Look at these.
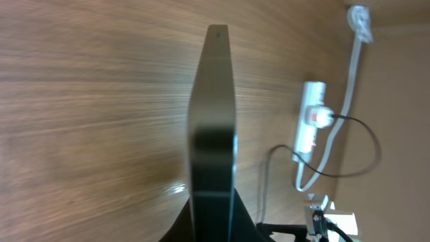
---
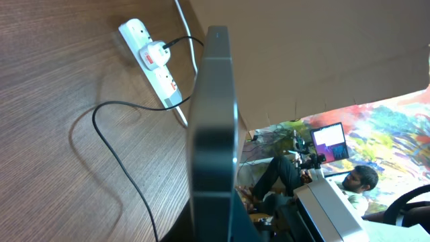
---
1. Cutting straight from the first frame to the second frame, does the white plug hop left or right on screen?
left
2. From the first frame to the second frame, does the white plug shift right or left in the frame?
left
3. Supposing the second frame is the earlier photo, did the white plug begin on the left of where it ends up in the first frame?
yes
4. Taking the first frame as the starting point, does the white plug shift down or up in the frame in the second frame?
up
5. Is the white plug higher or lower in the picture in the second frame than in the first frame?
higher
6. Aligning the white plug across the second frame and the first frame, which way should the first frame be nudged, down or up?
up
